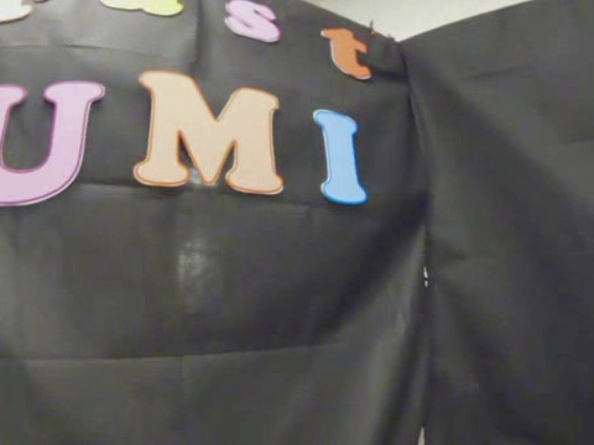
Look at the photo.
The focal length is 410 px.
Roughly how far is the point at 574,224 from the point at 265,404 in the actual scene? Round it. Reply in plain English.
Approximately 1.02 m.
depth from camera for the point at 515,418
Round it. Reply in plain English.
Around 0.97 m.
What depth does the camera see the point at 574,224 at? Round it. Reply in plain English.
Approximately 0.98 m.
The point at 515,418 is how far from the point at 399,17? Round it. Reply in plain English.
Estimated: 1.83 m.
